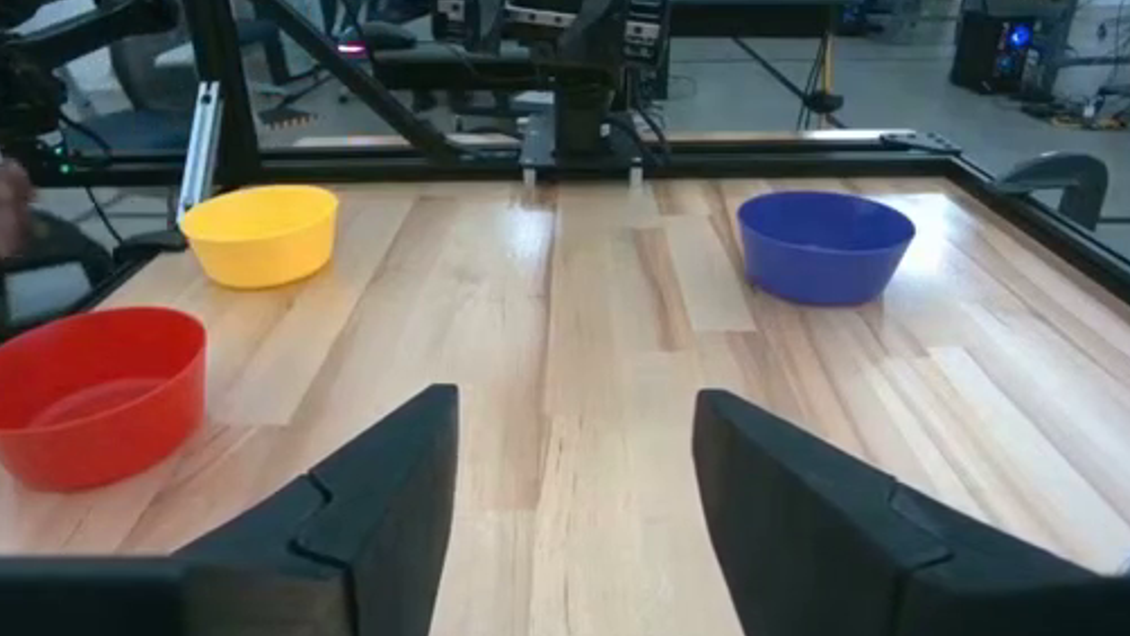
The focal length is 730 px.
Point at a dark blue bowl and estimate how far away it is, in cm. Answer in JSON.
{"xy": [831, 265], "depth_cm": 48.3}
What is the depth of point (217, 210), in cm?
60.4
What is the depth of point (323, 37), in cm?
74.8
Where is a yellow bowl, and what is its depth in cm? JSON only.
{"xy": [249, 253], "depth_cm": 53.9}
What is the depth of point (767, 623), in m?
0.082
